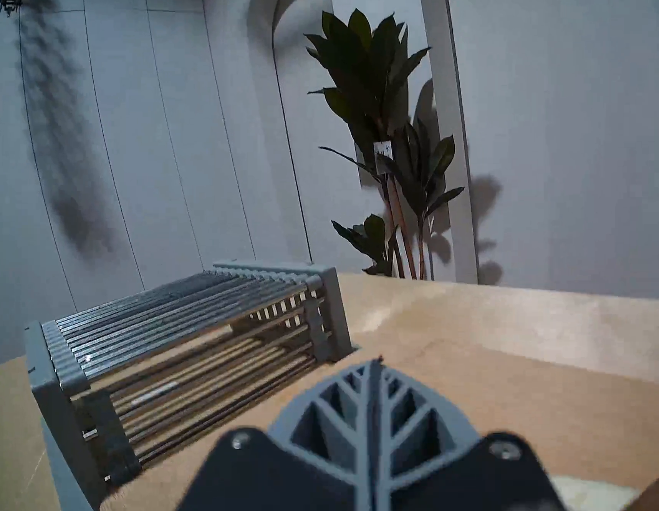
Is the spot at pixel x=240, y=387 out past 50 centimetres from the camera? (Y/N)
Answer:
N
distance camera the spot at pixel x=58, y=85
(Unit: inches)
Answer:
That's 78.4 inches.
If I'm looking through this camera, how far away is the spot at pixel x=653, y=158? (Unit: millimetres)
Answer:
About 1043 millimetres from the camera.
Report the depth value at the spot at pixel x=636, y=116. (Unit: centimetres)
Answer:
105.6 centimetres, roughly.
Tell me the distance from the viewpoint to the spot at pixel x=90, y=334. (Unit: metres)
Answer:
About 0.293 metres from the camera.
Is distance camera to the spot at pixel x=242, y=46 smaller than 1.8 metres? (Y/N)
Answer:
N
